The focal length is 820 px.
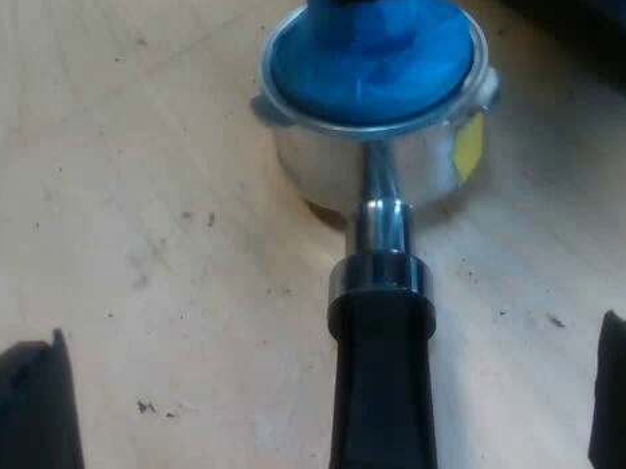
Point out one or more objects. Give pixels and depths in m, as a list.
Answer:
- dark handle (380, 426): 0.169 m
- holder (333, 172): 0.207 m
- desk (91, 91): 0.263 m

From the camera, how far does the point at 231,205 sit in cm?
23.5

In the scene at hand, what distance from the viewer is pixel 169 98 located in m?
0.260

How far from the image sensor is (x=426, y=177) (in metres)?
0.206

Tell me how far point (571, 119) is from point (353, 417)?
12.8 cm

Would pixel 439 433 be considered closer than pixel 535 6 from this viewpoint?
Yes

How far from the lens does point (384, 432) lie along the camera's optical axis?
168 millimetres

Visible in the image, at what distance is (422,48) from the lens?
195 millimetres

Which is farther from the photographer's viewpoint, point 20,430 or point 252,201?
point 252,201

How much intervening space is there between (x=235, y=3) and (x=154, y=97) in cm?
5.0

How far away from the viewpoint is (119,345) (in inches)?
8.32

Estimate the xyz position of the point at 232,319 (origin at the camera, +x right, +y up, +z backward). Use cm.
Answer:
(-2.1, -2.2, -21.4)

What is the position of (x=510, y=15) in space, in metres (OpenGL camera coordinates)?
(0.067, 0.074, -0.276)

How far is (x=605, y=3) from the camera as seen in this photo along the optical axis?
0.238 metres

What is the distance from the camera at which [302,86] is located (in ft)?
0.657

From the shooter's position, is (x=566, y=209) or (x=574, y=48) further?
(x=574, y=48)

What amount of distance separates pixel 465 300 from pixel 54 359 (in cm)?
13.4

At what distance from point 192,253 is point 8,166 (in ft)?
0.215
